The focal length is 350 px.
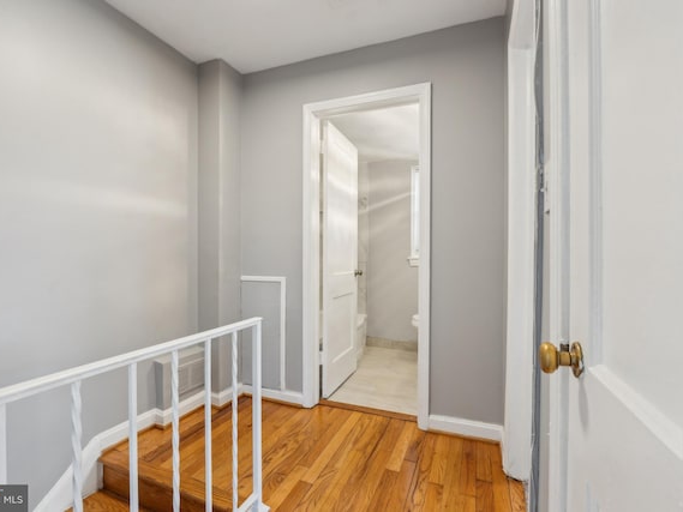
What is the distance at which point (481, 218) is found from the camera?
6.65ft

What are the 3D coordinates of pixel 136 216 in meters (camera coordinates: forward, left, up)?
(2.01, 1.21, 0.23)

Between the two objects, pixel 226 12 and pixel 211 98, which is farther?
pixel 211 98

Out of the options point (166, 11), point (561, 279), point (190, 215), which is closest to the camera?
point (561, 279)

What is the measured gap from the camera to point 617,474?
0.49 metres

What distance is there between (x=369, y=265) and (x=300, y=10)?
111 inches

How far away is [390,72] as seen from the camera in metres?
2.22

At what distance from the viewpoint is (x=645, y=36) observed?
427 millimetres

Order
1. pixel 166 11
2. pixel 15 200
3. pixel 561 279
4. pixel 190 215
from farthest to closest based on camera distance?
pixel 190 215 → pixel 166 11 → pixel 15 200 → pixel 561 279

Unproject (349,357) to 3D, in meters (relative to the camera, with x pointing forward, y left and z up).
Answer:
(3.03, -0.07, -0.89)

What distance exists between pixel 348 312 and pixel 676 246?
2735mm

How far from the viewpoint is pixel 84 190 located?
1.75 metres

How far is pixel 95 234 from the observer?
5.89ft

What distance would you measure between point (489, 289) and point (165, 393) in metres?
2.04

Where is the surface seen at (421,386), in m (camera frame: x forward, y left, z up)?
(2.13, -0.48, -0.79)

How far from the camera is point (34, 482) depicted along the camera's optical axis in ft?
5.01

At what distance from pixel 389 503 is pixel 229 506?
0.67 m

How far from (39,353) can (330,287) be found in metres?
1.70

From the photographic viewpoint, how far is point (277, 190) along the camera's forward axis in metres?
2.51

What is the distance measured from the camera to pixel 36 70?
1.55 m

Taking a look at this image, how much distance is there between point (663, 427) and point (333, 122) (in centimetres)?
312

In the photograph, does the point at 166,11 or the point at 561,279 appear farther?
the point at 166,11

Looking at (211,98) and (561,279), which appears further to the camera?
(211,98)
